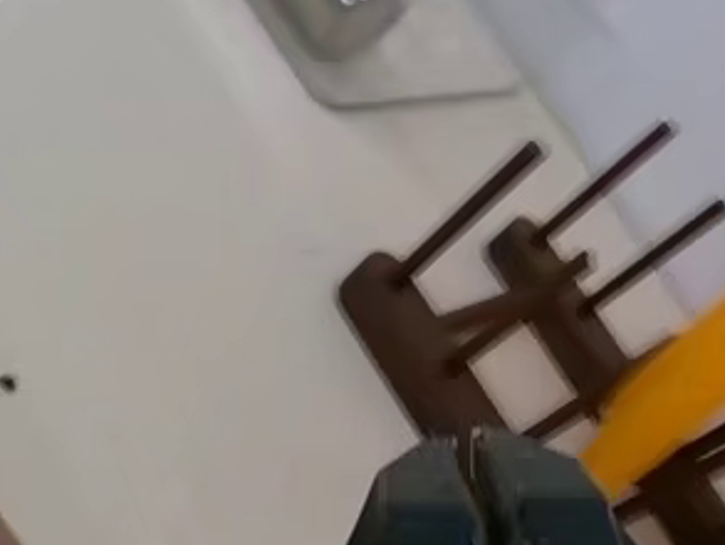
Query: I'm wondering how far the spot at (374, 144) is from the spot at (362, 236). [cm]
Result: That's roughly 5.7 cm.
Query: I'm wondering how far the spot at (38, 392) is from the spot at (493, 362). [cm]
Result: That's roughly 18.7 cm.
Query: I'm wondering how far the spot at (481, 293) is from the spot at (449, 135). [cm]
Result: That's roughly 9.4 cm.
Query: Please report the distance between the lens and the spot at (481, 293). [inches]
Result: Roughly 16.2 in from the viewpoint.
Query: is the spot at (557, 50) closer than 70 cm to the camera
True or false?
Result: true
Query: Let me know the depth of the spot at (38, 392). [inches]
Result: Depth: 10.3 in.
